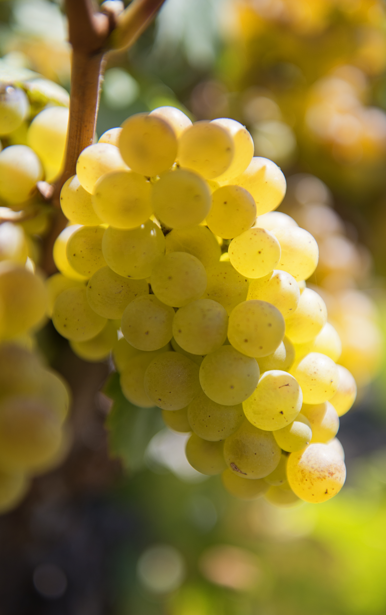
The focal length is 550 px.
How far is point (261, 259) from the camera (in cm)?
14.4
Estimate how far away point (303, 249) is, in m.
0.153
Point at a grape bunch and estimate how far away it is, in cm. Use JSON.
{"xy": [206, 301], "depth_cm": 14.3}
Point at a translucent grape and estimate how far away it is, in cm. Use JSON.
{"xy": [148, 144], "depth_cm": 13.1}
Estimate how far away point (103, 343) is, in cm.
17.4
